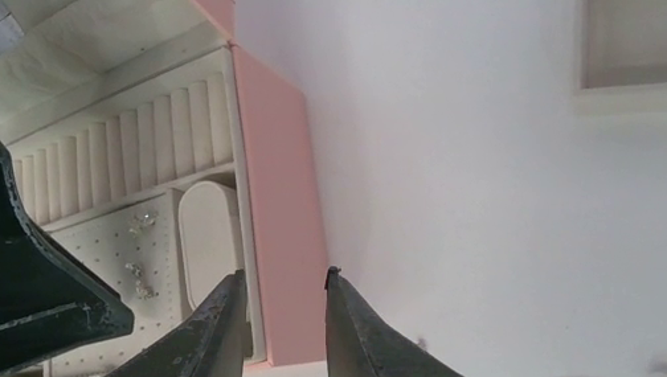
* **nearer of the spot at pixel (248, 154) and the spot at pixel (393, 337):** the spot at pixel (393, 337)
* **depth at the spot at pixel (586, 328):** 28 cm
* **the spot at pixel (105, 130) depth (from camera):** 36 cm
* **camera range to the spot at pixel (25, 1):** 30 cm
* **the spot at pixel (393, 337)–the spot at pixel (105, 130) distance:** 31 cm
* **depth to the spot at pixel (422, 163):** 33 cm
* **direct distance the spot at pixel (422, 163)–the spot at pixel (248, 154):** 10 cm
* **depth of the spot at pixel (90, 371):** 31 cm
